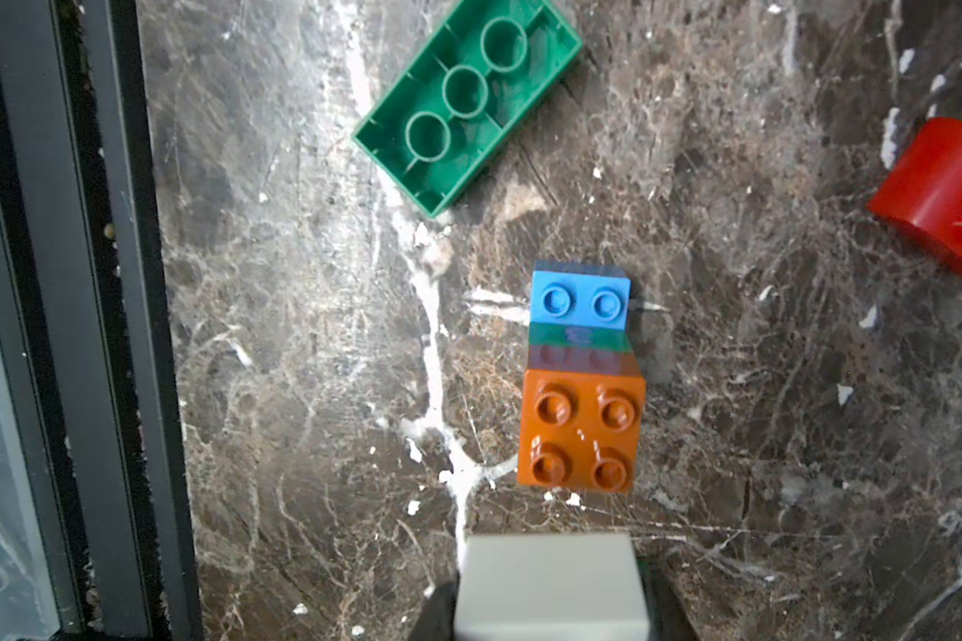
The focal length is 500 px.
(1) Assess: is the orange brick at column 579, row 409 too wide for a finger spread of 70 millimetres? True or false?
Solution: False
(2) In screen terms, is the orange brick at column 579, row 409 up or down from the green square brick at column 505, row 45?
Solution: down
